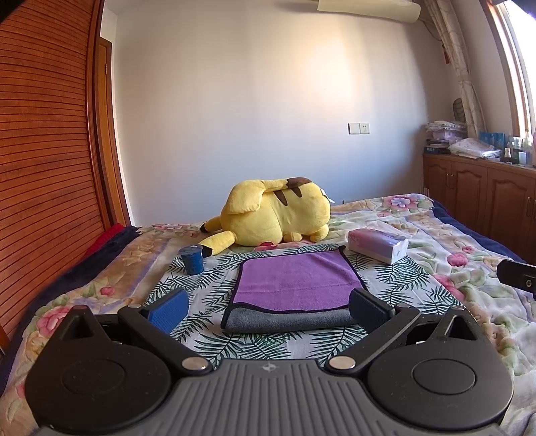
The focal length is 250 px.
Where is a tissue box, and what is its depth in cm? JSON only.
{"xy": [384, 247], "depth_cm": 58.1}
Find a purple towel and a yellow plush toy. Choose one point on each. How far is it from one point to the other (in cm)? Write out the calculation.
Purple towel: at (287, 292), depth ~ 51.4 cm
Yellow plush toy: at (283, 209), depth ~ 83.5 cm
Gap across the image ~ 20.3 cm
Depth gap = 83.5 - 51.4 = 32.1 cm
Total distance = sqrt(gap across the image**2 + depth gap**2) = sqrt(20.3**2 + 32.1**2) = 38.0 cm
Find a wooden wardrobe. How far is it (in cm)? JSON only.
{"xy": [71, 211], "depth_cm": 66.5}
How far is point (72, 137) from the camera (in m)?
0.66
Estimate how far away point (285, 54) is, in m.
1.50
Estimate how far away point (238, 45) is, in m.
1.47
